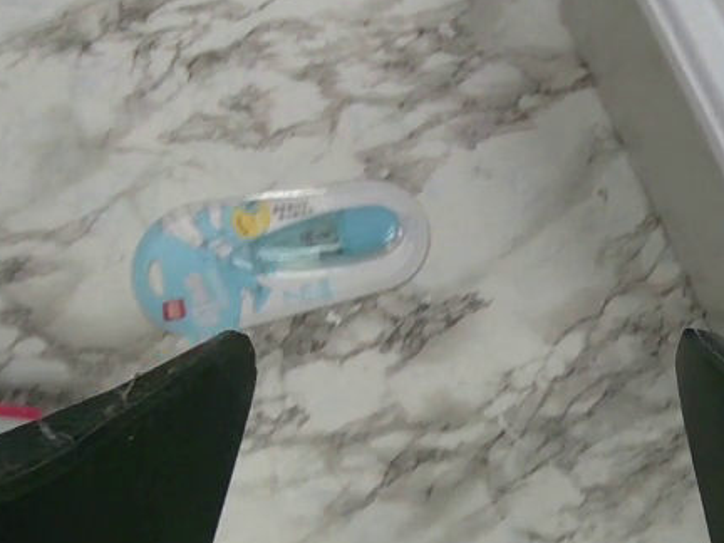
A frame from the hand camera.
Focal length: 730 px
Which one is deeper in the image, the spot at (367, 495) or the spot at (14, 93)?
spot at (14, 93)
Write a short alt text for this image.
A gripper's view of a rounded blue and white blister package on a marble-patterned surface.
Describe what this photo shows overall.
A small blue and white packaged item lies on a white surface with grey-brown marble veining. Dark gripper fingers reach in from the lower left and right edges. A pale grey edge or frame runs down the upper right, and part of a white item with a red stripe shows at the lower left.
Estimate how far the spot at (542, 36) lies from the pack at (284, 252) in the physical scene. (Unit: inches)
8.9
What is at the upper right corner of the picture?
A pale grey straight edge or frame
